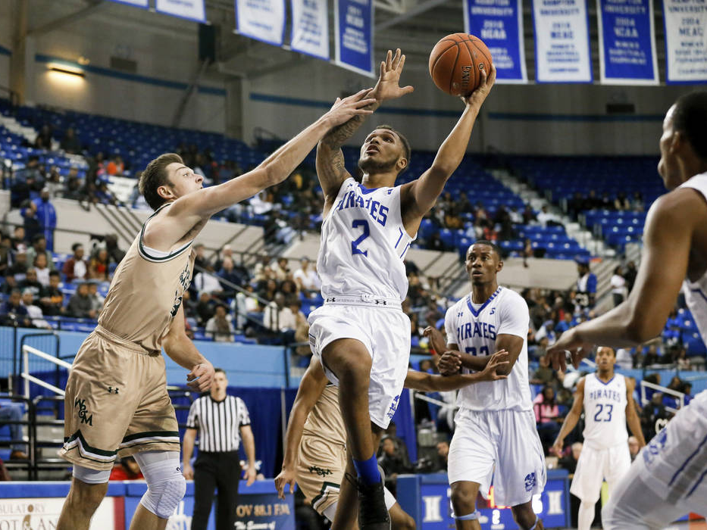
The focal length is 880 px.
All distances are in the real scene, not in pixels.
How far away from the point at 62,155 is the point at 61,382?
10890mm

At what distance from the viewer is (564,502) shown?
12.0 m

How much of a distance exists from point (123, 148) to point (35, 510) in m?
17.5

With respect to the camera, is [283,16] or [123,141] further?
[123,141]

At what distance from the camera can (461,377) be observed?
5965 mm

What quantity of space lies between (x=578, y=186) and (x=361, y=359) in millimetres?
28483

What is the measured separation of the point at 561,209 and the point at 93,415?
27.3 m

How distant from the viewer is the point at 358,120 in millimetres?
4930

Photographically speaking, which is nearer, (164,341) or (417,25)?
(164,341)

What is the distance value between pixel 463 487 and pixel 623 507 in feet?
9.96

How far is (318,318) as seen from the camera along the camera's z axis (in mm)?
4619

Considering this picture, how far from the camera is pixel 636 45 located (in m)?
17.4

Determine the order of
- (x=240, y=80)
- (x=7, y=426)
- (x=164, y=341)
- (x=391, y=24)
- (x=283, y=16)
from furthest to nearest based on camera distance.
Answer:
1. (x=240, y=80)
2. (x=391, y=24)
3. (x=283, y=16)
4. (x=7, y=426)
5. (x=164, y=341)

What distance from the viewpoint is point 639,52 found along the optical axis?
17.4m

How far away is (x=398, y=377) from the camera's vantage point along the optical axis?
15.3ft

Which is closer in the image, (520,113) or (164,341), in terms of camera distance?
(164,341)

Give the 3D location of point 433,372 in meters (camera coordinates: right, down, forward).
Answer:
(1.32, 1.77, 14.46)

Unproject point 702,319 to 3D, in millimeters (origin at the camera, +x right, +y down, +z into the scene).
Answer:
(1182, 184, 2995)

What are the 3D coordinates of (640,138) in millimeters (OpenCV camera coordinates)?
(11118, -4885, 34184)

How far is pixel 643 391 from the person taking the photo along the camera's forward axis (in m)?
17.0

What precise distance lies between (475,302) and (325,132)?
251cm

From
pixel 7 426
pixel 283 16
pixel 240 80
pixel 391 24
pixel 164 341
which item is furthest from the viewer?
pixel 240 80

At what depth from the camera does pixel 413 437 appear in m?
12.9
